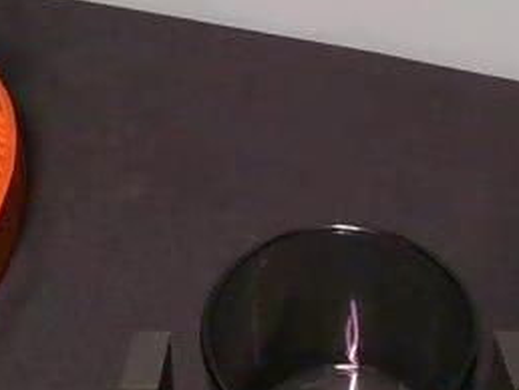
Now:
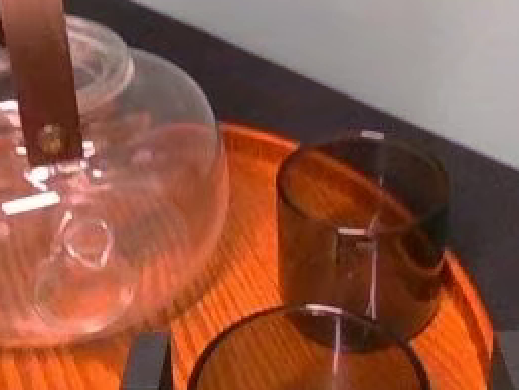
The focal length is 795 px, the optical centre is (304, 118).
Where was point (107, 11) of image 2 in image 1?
out of view
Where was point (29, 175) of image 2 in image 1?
out of view
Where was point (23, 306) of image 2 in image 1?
out of view
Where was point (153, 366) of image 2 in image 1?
on the gripper
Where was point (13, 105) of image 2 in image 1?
out of view
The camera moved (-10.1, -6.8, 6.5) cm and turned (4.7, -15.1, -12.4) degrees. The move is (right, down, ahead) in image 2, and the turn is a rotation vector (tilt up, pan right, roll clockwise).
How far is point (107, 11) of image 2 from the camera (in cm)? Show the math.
Same point in image 1: out of view, so can't triangulate
Depth by eye ~ 61.7 cm
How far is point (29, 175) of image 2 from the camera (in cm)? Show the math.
Same point in image 1: out of view, so can't triangulate
Depth by eye ~ 27.1 cm
